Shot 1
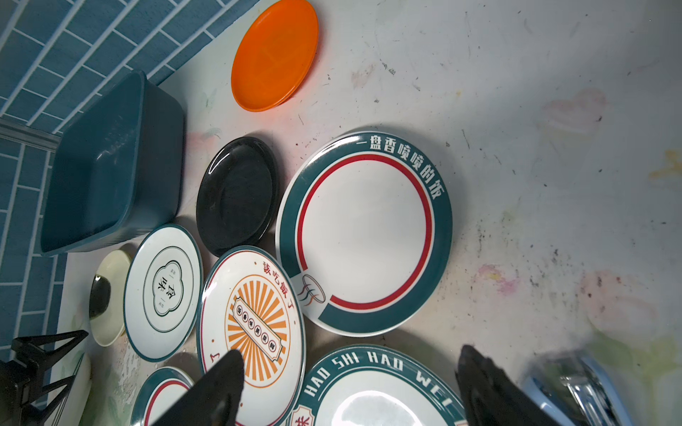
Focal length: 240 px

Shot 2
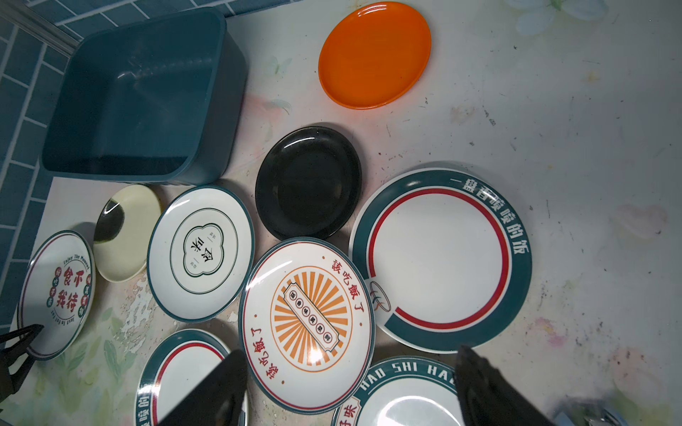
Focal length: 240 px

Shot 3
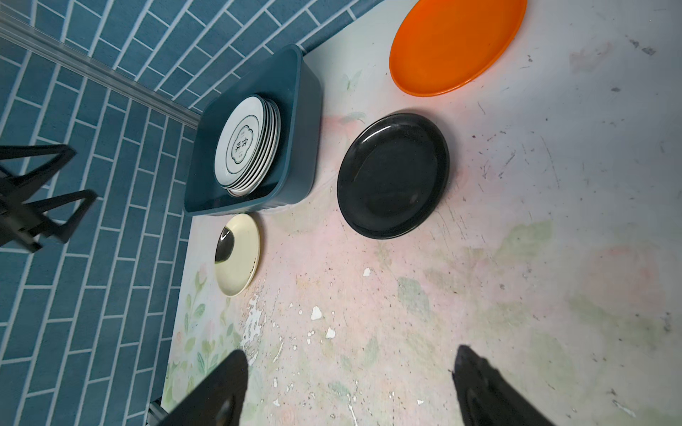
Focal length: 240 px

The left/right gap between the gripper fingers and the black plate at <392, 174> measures 2.5 in right.
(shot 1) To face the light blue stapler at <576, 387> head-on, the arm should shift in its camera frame down.
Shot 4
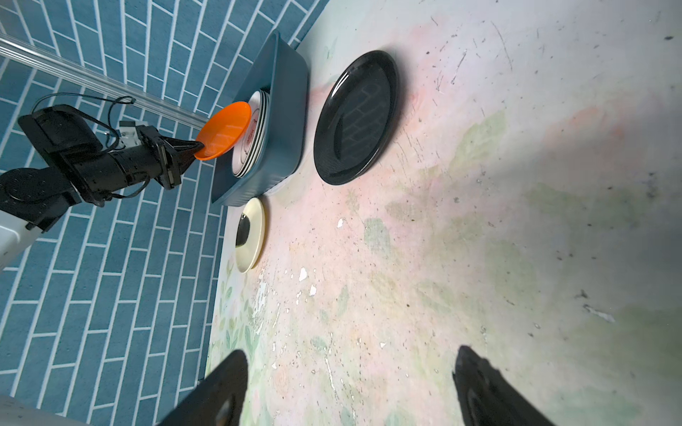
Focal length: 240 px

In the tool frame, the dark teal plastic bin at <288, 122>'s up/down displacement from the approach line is 2.0 in up.
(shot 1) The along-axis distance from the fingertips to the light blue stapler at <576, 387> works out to 0.9 in.
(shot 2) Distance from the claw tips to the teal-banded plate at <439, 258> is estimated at 8.0 in.
